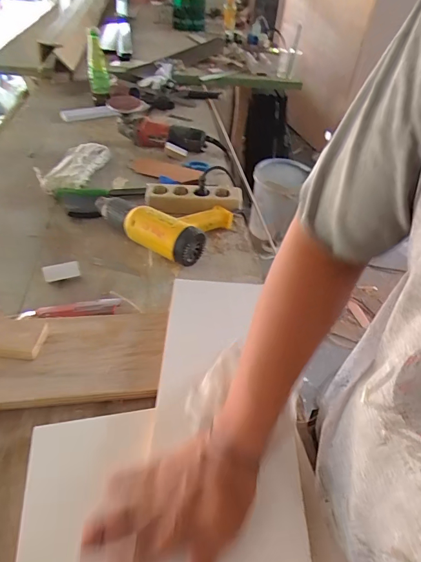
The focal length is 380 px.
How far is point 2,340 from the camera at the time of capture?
0.511m

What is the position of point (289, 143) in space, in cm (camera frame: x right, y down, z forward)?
(56.0, -97.7, 267.1)

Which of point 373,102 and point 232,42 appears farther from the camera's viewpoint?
point 232,42

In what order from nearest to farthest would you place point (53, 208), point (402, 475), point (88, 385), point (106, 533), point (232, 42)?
point (402, 475) → point (106, 533) → point (88, 385) → point (53, 208) → point (232, 42)

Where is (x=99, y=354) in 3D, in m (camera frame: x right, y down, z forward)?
(-0.150, 0.100, 0.512)

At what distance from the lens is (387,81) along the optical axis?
23.7 centimetres

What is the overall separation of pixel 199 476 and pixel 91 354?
9.27 inches

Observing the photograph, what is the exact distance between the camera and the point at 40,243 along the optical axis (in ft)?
2.356

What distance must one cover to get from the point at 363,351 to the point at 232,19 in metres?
2.141

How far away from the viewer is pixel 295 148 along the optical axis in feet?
9.032

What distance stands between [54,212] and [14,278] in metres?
0.209

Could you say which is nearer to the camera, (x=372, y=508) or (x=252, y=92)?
(x=372, y=508)

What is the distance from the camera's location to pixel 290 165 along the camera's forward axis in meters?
2.023

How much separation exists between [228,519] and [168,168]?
31.19 inches

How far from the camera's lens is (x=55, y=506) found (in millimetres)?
354

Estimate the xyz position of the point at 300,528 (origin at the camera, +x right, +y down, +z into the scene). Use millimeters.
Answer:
(86, 235, 359)

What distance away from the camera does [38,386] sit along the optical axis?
0.471m

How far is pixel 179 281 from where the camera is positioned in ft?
1.944

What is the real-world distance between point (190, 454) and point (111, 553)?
0.340 ft

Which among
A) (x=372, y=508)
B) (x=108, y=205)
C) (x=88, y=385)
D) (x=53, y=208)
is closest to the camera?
(x=372, y=508)

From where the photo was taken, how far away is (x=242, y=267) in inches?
27.54

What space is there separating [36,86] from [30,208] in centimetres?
106.0

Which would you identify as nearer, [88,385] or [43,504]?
[43,504]
